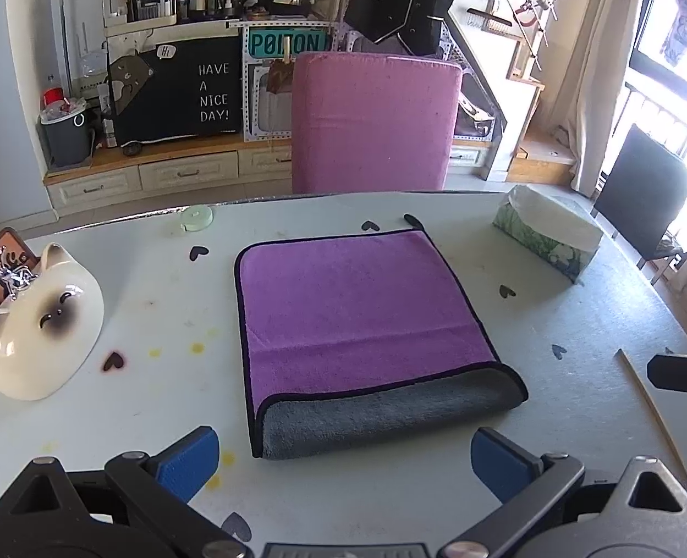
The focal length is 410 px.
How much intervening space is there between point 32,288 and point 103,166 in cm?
164.1

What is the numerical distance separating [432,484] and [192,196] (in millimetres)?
1839

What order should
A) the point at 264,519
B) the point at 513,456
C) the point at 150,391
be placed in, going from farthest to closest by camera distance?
1. the point at 150,391
2. the point at 264,519
3. the point at 513,456

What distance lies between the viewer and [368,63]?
1.506 meters

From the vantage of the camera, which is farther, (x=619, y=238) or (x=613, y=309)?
(x=619, y=238)

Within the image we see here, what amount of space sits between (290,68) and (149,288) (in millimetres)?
1430

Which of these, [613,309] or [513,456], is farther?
[613,309]

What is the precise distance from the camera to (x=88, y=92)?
171.1cm

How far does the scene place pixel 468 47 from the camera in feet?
5.628

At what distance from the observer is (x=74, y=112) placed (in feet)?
4.873

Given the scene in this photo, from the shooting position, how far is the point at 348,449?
0.370 meters

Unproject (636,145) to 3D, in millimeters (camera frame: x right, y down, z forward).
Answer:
(1175, -593, 1298)

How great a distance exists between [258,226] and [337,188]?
4.117ft

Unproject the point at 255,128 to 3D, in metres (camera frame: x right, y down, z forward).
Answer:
(-0.406, -0.715, 1.808)

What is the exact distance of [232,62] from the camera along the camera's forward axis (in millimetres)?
1588

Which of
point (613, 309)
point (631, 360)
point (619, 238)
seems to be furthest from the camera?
point (619, 238)

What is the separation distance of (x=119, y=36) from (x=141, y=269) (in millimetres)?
1505

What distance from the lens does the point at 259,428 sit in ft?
1.134

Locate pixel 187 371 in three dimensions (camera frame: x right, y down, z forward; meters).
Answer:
(-0.168, 0.096, 0.410)

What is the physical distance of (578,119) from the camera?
2.331 m

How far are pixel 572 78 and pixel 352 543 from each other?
3.081m

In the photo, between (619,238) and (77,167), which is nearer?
(77,167)

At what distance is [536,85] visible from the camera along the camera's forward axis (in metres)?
1.949
